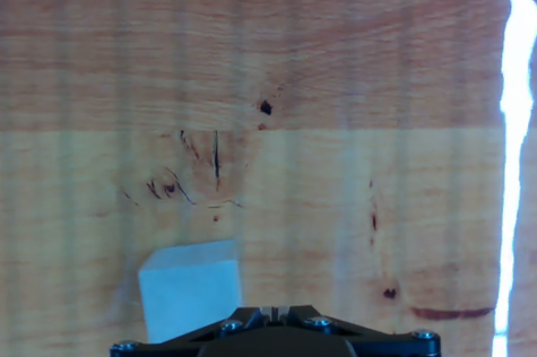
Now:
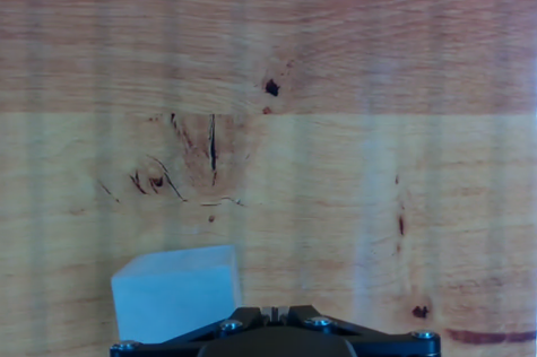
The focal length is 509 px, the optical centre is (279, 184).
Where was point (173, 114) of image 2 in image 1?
[182, 131]
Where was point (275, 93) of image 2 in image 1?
[268, 112]
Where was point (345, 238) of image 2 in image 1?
[328, 233]
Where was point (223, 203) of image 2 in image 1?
[225, 205]
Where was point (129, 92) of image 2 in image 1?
[144, 112]
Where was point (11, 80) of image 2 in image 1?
[44, 104]
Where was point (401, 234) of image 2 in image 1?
[374, 229]
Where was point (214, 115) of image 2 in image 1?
[217, 131]
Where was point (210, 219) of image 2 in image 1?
[215, 219]
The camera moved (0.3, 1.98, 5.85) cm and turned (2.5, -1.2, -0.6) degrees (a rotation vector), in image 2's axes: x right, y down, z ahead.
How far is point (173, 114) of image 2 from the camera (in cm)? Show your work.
Same point in image 1: (182, 131)
Lens distortion: small
Corrected for the turn = (182, 131) rotated by (-2.5, 1.2, 0.6) degrees = (194, 153)
Disparity in y = 153 - 114 = 39 px
Pixels from centre = 153 - 184 = -31 px
Depth = (focal length × move down - pixels from centre × move ahead) / disparity = (509 × 1.98 - (-31) × 5.85) / 39 = (1007.82 - (-181.35)) / 39 = 1189.17 / 39 = 30.5 cm
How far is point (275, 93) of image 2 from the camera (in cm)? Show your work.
Same point in image 1: (268, 112)
Lens distortion: small
Corrected for the turn = (268, 112) rotated by (-2.5, 1.2, 0.6) degrees = (279, 134)
Disparity in y = 134 - 93 = 41 px
Pixels from centre = 134 - 184 = -50 px
Depth = (focal length × move down - pixels from centre × move ahead) / disparity = (509 × 1.98 - (-50) × 5.85) / 41 = (1007.82 - (-292.5)) / 41 = 1300.32 / 41 = 31.7 cm
